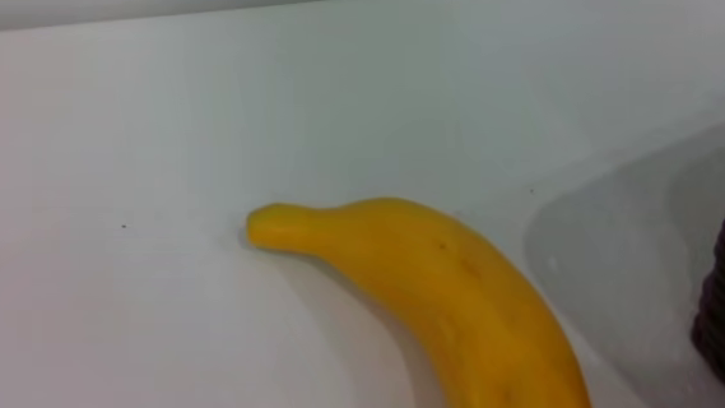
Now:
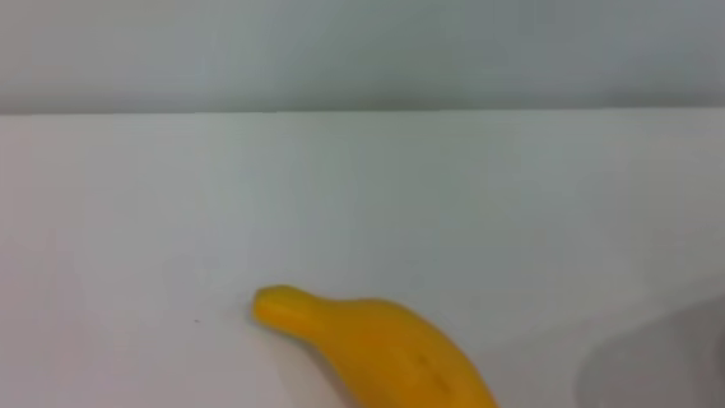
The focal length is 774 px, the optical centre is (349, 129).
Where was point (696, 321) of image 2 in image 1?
[647, 172]
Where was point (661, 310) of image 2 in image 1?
[611, 165]
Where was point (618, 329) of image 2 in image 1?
[568, 188]
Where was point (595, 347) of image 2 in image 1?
[545, 207]
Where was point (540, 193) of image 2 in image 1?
[484, 65]
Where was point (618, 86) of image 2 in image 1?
out of view
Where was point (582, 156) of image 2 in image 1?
[525, 24]
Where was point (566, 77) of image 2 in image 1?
out of view
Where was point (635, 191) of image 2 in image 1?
[580, 54]
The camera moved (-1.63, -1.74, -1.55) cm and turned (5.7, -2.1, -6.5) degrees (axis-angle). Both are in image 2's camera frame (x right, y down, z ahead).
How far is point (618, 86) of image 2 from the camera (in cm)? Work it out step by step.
Same point in image 1: out of view, so can't triangulate
Depth: about 49.3 cm
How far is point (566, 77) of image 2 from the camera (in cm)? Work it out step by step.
Same point in image 1: out of view, so can't triangulate
Depth: about 47.3 cm
